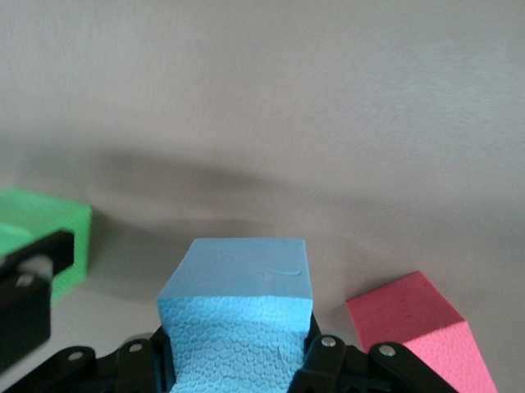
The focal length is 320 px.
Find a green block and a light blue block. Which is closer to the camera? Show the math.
Green block: pixel (31, 214), depth: about 19.2 cm
Light blue block: pixel (235, 302), depth: about 11.8 cm
Compare the depths: 11.8 < 19.2
Closer: light blue block
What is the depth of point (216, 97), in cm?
20.7
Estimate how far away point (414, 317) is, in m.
0.188
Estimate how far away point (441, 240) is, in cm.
22.5
